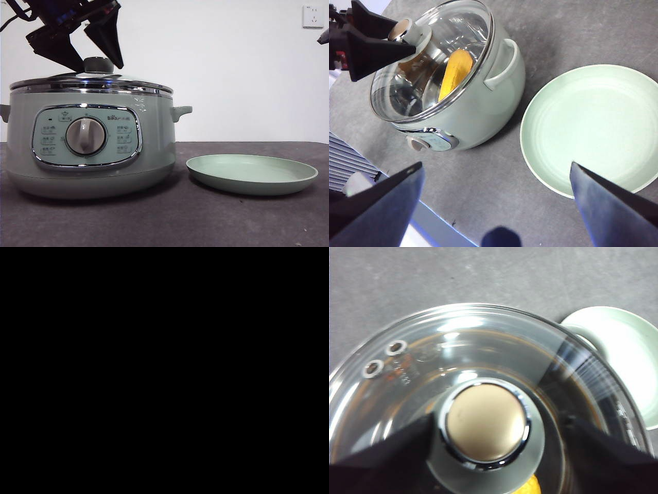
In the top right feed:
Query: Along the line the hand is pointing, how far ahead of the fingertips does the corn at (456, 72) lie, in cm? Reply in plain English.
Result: It's 29.7 cm.
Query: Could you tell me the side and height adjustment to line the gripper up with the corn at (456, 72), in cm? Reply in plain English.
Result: Translate 7.1 cm to the left and 0.8 cm up.
